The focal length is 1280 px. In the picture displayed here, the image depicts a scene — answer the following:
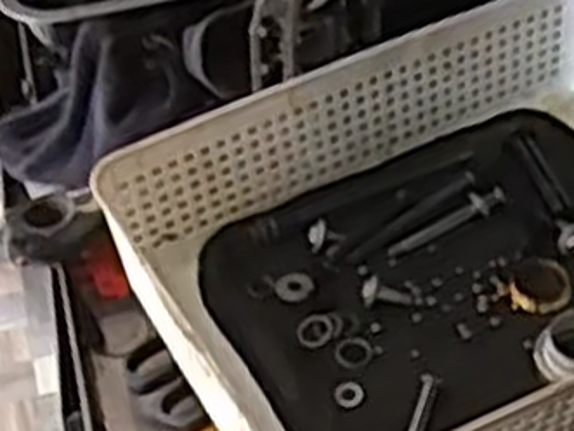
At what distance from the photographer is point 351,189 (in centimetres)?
75.5

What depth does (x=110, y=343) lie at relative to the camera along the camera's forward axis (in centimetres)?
75.4

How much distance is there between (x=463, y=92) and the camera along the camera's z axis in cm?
76.8

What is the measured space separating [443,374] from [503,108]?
0.688 ft

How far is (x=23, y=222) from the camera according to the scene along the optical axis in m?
0.750

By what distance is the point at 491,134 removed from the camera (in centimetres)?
77.6

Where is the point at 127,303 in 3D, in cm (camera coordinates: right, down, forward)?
(-9.4, 5.2, 75.7)

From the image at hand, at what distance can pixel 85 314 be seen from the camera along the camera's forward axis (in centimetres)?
76.7

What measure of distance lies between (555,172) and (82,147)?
0.935ft

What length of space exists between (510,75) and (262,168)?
169mm

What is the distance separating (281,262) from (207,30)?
0.497 feet

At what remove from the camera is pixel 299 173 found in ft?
2.450

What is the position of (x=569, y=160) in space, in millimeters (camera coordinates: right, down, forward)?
(167, -33, 747)

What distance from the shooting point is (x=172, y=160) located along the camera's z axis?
70.0 centimetres

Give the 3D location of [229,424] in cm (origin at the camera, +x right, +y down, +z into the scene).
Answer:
(-2.6, 9.6, 58.5)

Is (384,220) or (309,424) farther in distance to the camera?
(384,220)

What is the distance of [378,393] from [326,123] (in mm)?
169

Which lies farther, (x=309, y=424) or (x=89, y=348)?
(x=89, y=348)

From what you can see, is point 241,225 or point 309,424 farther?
point 241,225

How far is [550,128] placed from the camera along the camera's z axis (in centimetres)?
76.6

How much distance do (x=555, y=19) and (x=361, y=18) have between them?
117 mm
